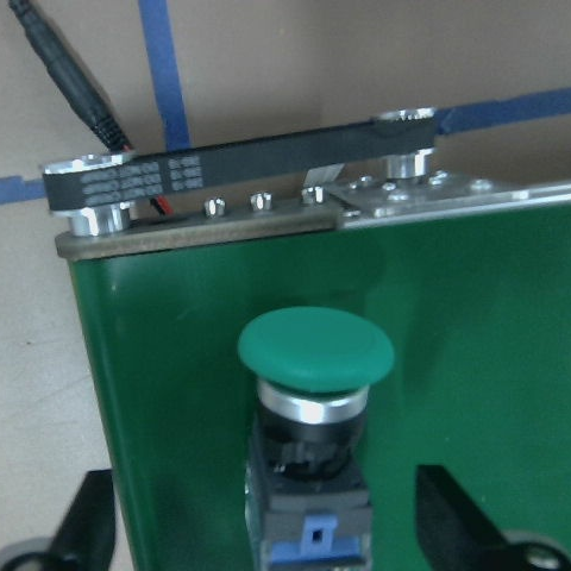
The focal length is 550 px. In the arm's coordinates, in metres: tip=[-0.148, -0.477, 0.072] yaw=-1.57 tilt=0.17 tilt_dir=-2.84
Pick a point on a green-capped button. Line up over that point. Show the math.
Green-capped button: at (306, 350)
Spot straight below the gripper: (261, 485)
Offset right in the picture ~ 0.012 m
Offset up in the picture ~ 0.043 m
Picture right, in the arm's axes = (cos(yaw), sin(yaw)) = (cos(-1.57), sin(-1.57)) = (0.001, -1.000)
Picture up, in the arm's axes = (-sin(yaw), cos(yaw)) = (1.000, 0.001)
Move = offset right * picture right + offset up * picture up = 0.012 * (0.001, -1.000) + 0.043 * (1.000, 0.001) = (0.043, -0.012) m
New position = tip + move = (-0.148, -0.477) + (0.043, -0.012) = (-0.105, -0.489) m
Length of the move = sqrt(0.043**2 + (-0.012)**2) = 0.045 m
Lined up before moving (within 0.02 m)? 0.045 >= 0.02, so no
